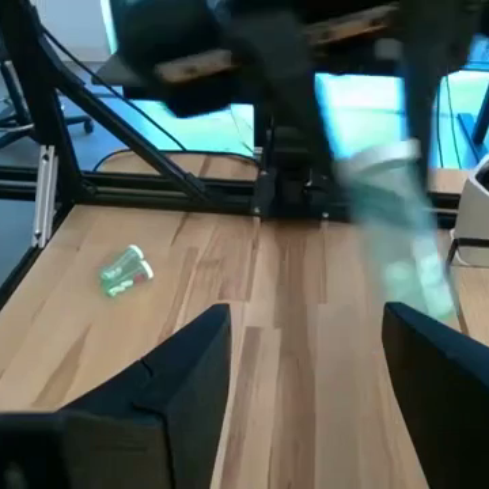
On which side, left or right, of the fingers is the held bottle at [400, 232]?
Right
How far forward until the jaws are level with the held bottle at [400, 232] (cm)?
About 5.3 cm
